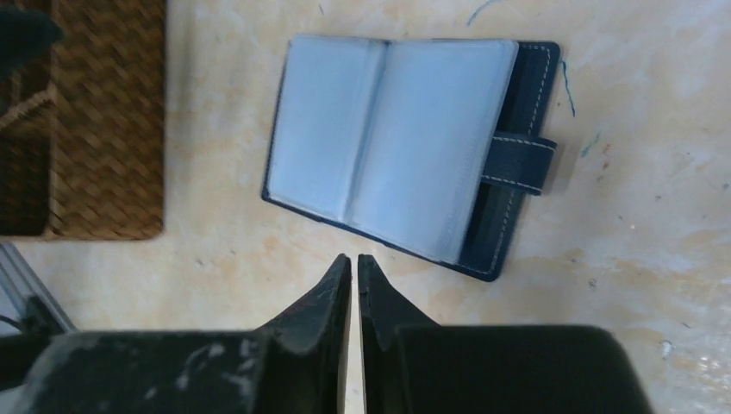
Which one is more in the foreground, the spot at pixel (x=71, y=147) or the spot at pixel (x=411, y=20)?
spot at pixel (x=411, y=20)
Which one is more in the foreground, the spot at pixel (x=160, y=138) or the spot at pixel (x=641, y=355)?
spot at pixel (x=641, y=355)
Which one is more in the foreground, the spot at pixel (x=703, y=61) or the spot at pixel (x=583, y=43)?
spot at pixel (x=703, y=61)
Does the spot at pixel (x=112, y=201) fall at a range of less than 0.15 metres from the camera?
no
